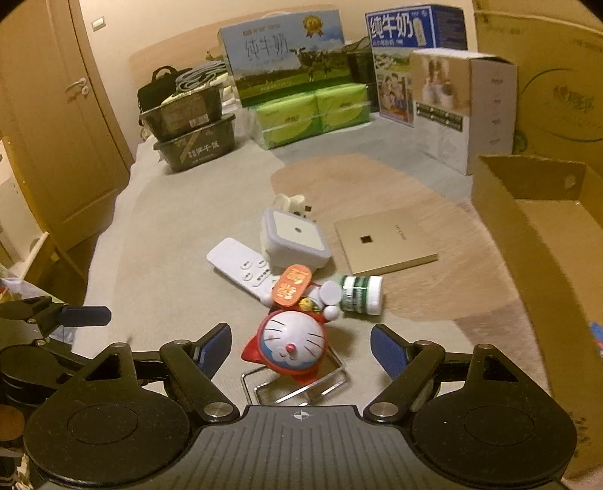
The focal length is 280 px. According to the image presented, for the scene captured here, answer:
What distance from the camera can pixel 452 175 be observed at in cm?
36.5

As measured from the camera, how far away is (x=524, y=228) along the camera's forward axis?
0.602 ft

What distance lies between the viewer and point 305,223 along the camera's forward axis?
28.8 cm

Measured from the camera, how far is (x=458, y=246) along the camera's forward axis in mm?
262

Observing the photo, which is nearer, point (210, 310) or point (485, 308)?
point (485, 308)

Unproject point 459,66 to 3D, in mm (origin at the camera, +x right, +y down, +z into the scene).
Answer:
(211, -260, 266)

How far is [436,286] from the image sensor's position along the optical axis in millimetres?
234

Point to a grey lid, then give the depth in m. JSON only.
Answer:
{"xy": [294, 236], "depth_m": 0.256}

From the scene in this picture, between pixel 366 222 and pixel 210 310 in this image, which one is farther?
pixel 366 222

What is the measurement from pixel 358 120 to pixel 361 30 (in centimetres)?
129.4

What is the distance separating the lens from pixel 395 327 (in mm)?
214

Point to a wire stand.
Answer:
(293, 397)

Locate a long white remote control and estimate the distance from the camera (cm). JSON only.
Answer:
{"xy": [239, 266], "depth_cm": 28.0}

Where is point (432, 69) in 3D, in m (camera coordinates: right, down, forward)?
(0.194, -0.283, 0.314)

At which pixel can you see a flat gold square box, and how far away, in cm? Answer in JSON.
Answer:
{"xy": [384, 241], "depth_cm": 27.7}

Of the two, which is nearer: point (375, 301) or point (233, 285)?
point (375, 301)

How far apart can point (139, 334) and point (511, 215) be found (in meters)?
0.391

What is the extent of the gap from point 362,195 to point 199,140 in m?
0.411

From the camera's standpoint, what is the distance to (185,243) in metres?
0.364

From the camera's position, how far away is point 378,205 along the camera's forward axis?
33.8 cm

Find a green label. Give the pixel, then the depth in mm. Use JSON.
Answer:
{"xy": [360, 294], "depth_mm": 213}

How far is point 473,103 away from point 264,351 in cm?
39.1

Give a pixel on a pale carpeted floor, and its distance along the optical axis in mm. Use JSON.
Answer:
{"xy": [169, 234], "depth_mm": 392}
